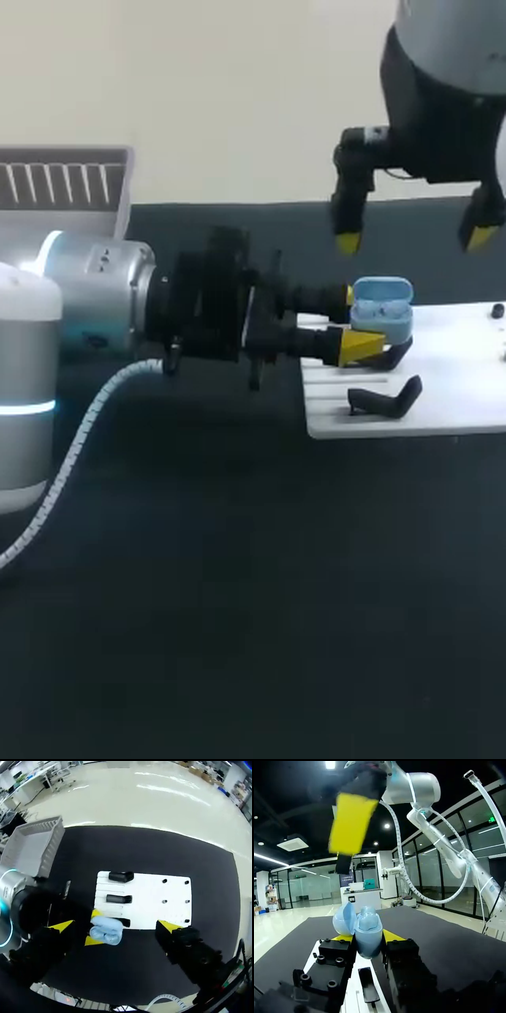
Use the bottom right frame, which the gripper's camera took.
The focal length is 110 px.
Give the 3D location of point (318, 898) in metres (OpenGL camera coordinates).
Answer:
(-2.745, -0.524, -4.377)

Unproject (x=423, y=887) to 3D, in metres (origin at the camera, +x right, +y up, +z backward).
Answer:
(1.404, -0.021, -3.348)

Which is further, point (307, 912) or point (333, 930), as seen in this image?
point (307, 912)

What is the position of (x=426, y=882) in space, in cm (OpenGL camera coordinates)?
(144.4, 14.1, -322.3)

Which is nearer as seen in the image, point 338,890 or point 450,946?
point 450,946

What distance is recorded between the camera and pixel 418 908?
114.79 inches

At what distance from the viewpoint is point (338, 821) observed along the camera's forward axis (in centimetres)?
6.2

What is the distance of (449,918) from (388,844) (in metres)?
3.878

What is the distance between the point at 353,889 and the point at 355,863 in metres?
2.402

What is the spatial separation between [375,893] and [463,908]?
2.125 metres

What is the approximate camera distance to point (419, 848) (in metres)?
3.449

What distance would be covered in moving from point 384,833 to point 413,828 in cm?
106.3

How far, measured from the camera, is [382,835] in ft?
12.474

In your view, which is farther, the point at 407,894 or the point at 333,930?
the point at 407,894

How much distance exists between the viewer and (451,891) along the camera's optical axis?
7.493 ft

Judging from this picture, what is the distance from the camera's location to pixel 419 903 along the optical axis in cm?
341.6

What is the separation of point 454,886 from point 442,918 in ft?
2.807

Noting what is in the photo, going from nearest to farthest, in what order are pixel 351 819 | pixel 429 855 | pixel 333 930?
pixel 351 819, pixel 333 930, pixel 429 855

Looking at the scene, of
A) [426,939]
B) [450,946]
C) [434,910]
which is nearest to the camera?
[450,946]

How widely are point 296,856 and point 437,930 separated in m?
5.794

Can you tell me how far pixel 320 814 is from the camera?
211.7 centimetres

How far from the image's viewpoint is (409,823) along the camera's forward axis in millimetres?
3048

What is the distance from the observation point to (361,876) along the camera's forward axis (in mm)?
4948
